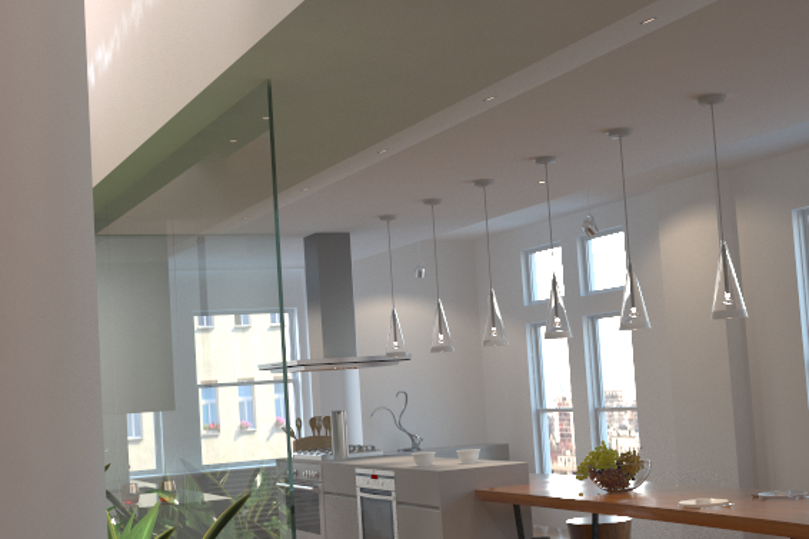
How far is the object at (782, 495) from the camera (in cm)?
592.1
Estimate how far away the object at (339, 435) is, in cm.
915.4
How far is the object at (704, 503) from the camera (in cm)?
578.1
